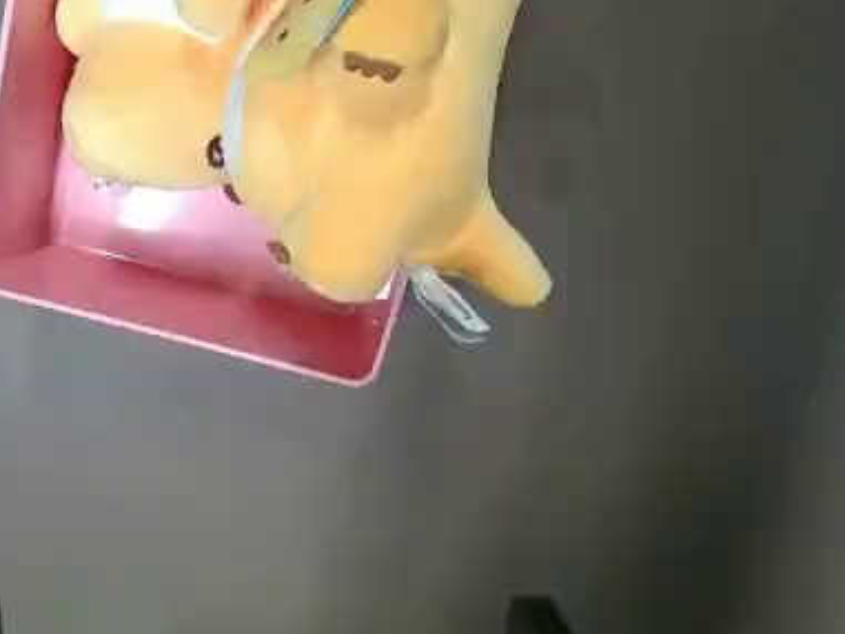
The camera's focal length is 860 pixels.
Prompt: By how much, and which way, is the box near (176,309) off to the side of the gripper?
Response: Left by 7.7 cm

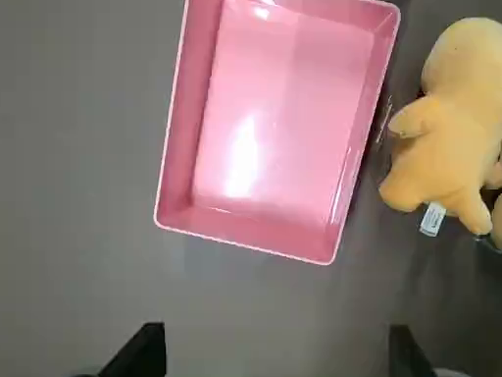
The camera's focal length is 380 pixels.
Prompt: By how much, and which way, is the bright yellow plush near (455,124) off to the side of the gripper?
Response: Right by 18.6 cm

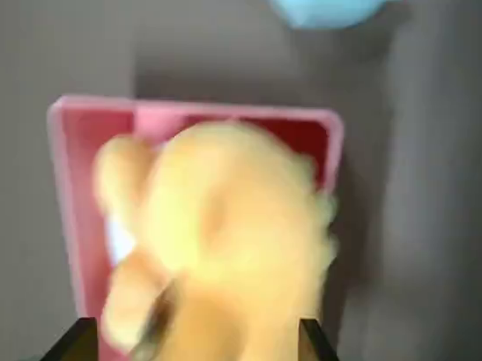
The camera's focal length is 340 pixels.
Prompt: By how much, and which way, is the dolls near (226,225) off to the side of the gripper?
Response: Right by 1.2 cm

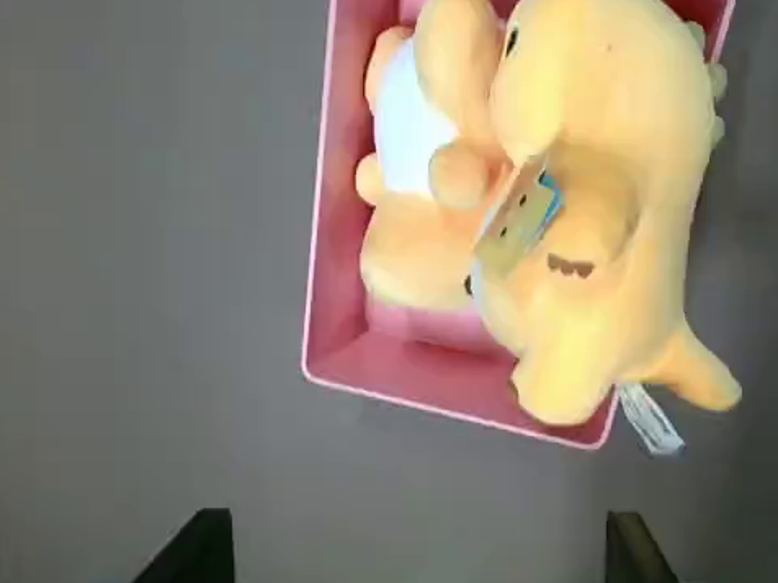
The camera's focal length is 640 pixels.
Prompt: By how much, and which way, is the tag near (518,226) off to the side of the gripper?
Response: Right by 3.6 cm

